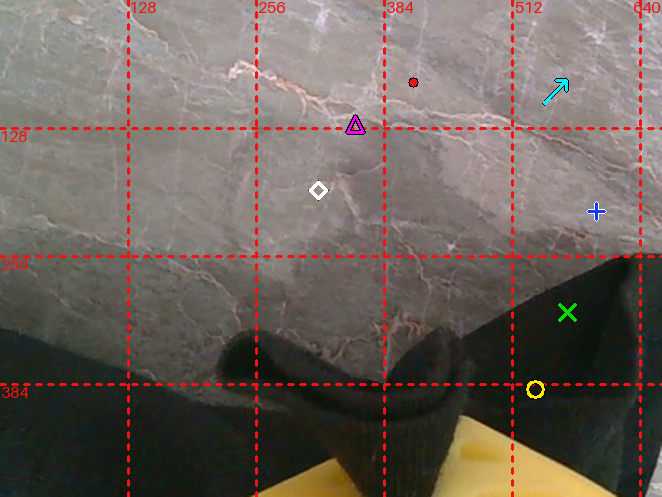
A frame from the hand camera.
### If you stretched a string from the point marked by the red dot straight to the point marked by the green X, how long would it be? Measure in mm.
approximately 75 millimeters

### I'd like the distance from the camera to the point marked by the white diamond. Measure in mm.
approximately 181 millimeters

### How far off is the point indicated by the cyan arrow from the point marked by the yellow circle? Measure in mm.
approximately 83 millimeters

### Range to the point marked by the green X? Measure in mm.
approximately 175 millimeters

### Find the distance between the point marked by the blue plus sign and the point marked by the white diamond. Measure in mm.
approximately 76 millimeters

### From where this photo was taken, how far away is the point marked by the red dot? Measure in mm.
approximately 174 millimeters

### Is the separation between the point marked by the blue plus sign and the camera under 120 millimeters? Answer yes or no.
no

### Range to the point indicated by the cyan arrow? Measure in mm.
approximately 171 millimeters

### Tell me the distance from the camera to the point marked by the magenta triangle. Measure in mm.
approximately 177 millimeters

